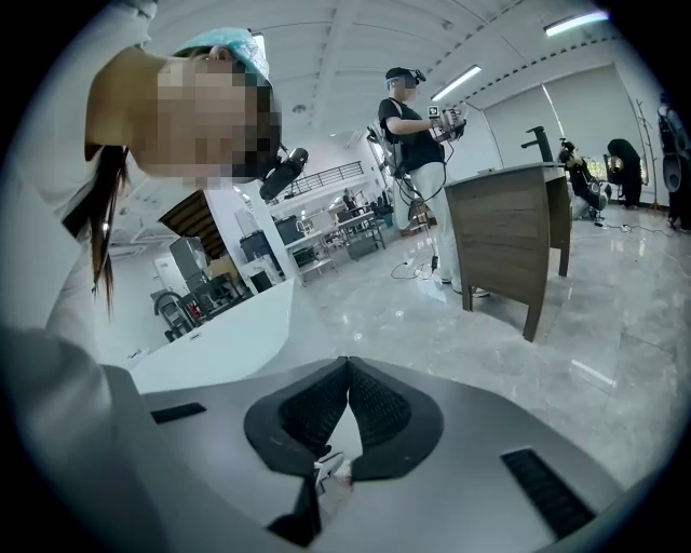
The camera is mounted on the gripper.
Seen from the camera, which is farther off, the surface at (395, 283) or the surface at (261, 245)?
the surface at (261, 245)

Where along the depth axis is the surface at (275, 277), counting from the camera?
about 8.7 ft

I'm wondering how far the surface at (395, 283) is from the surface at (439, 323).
about 2.5 ft

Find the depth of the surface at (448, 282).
about 4.1 ft

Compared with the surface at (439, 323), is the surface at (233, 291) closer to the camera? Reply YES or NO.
NO

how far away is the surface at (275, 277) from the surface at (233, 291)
about 3.6 ft

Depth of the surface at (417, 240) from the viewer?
about 9.5 ft

